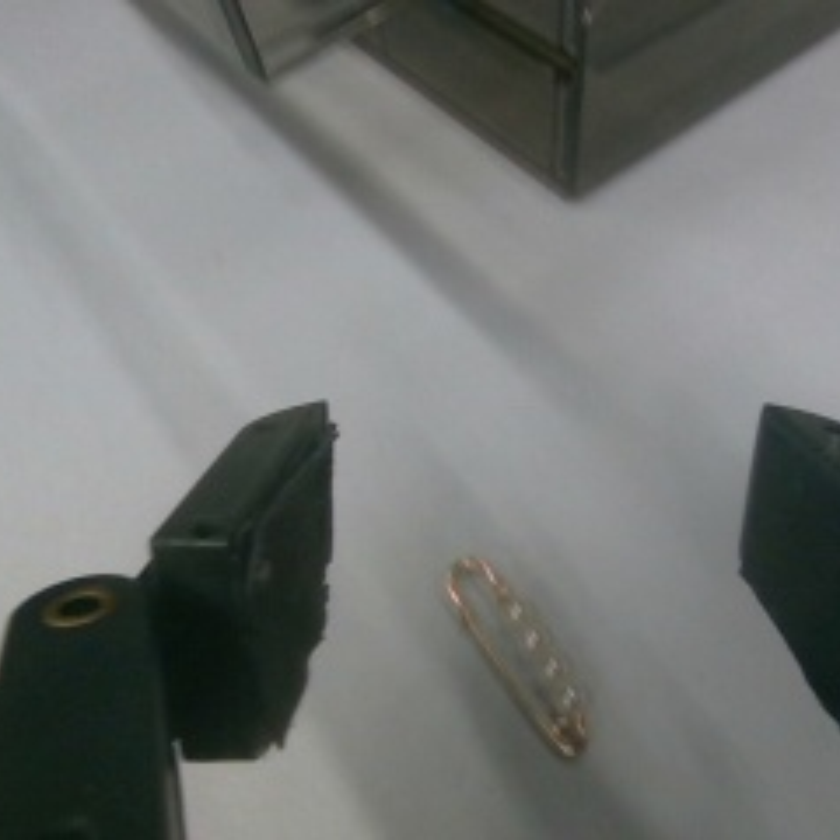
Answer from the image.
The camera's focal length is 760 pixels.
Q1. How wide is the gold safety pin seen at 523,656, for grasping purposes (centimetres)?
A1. 1.2 cm

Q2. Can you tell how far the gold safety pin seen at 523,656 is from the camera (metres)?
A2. 0.135 m

